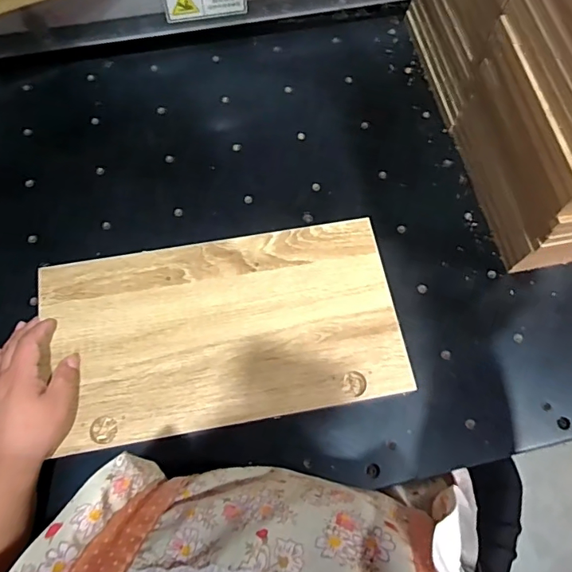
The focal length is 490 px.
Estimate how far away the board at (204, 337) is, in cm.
50.9
